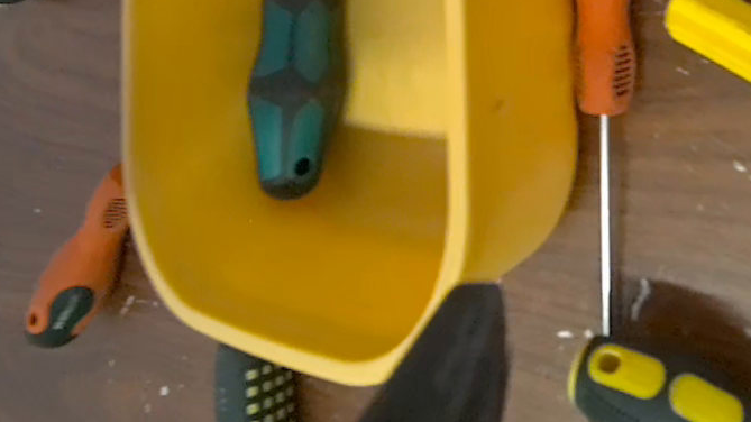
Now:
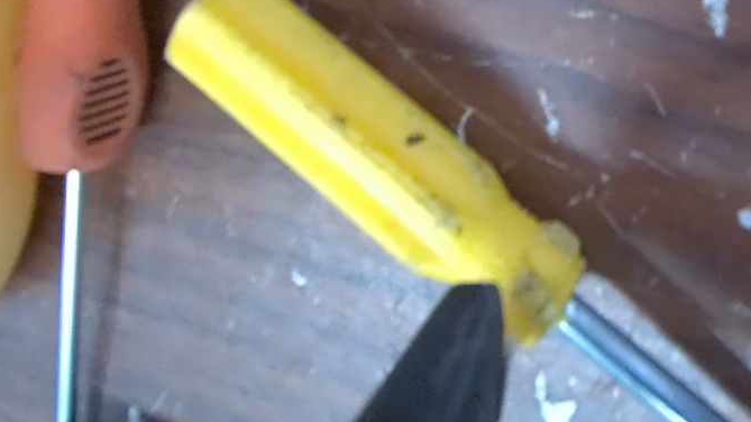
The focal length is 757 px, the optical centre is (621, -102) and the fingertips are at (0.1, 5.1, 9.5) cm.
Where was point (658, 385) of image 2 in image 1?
out of view
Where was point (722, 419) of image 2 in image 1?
out of view
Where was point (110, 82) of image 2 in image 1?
[624, 59]
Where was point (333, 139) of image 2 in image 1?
out of view
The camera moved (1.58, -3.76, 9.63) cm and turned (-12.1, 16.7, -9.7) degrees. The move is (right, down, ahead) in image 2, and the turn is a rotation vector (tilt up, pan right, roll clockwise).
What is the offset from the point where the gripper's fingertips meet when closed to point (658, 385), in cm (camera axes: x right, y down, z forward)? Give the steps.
Match in image 1: out of view, so can't triangulate
Depth: about 11.1 cm
Right of the camera: about 0.5 cm
Down from the camera: about 6.7 cm
Offset = (right, down, depth) - fingertips = (0.5, 6.7, 11.1) - (0.1, 5.1, 9.5) = (0.4, 1.6, 1.6) cm
Would closing now pinch that exact spot? no
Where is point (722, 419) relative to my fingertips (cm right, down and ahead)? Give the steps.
Match in image 1: out of view, so can't triangulate
Depth: about 11.0 cm
Right of the camera: about 1.4 cm
Down from the camera: about 7.1 cm
Offset = (right, down, depth) - fingertips = (1.4, 7.1, 11.0) - (0.1, 5.1, 9.5) = (1.3, 2.0, 1.5) cm
Would closing now pinch that exact spot? no
